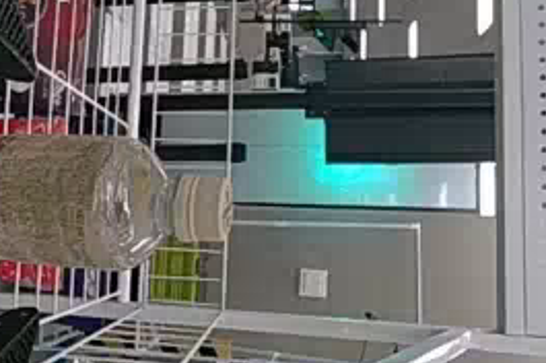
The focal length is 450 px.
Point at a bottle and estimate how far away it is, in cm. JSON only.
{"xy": [71, 201], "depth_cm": 18.3}
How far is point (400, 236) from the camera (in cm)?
192.3
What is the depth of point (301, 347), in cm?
196.3
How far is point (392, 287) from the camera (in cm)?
190.8
